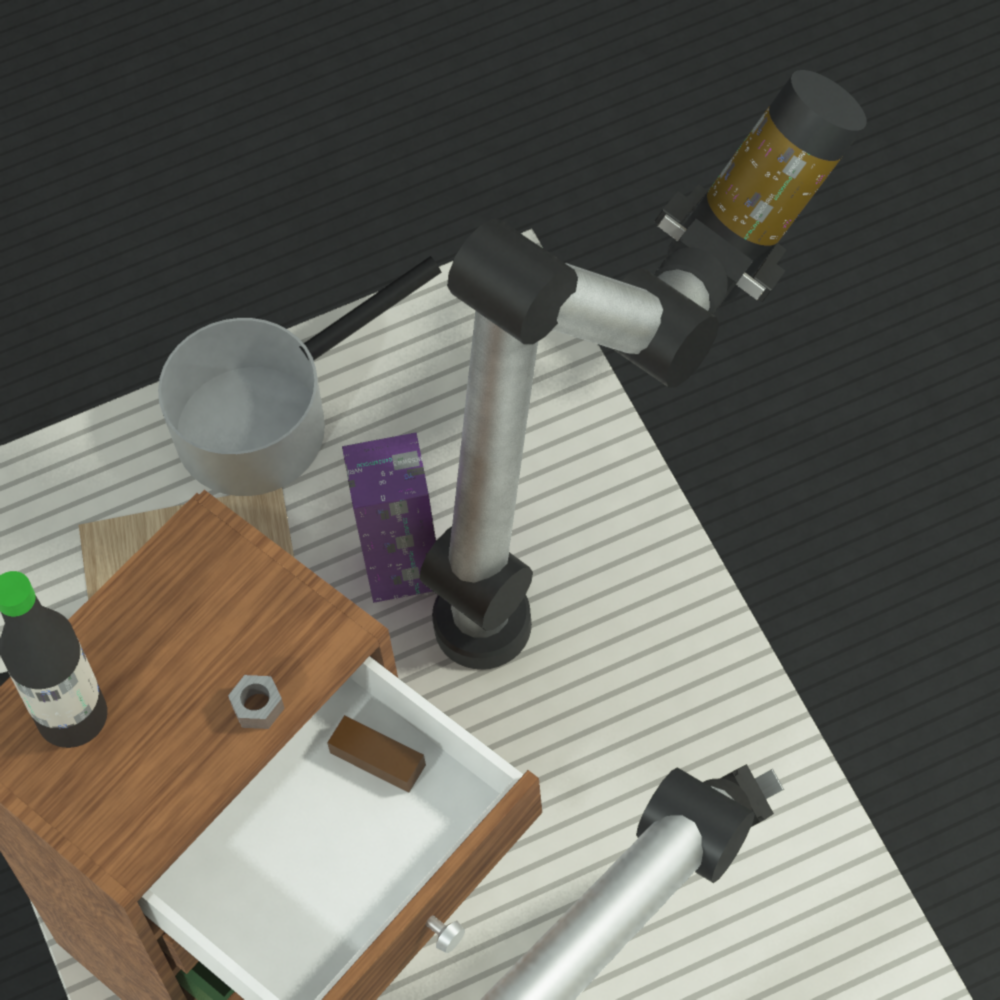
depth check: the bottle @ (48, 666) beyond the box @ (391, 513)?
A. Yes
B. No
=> B. No
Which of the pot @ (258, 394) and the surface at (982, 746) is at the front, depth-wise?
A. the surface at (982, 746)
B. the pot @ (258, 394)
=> B. the pot @ (258, 394)
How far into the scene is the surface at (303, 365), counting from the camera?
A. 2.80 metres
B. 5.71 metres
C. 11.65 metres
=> A. 2.80 metres
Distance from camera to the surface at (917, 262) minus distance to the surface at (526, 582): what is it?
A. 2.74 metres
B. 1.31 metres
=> B. 1.31 metres
